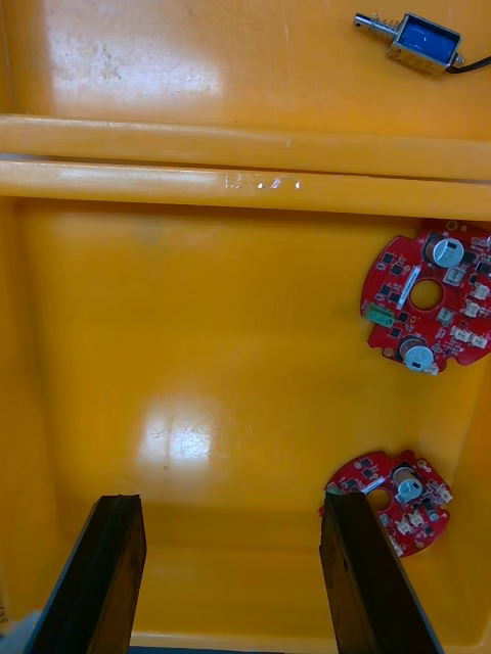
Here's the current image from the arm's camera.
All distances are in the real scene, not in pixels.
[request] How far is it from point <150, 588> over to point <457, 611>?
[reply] ~0.219 m
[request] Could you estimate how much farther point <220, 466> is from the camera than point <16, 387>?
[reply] ~0.043 m
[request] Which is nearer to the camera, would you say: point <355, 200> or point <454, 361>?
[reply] point <355, 200>
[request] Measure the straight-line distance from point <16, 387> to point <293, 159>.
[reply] ~0.214 m
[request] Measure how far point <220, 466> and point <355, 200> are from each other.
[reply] ~0.212 m
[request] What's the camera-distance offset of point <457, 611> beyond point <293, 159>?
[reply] ~0.114 m
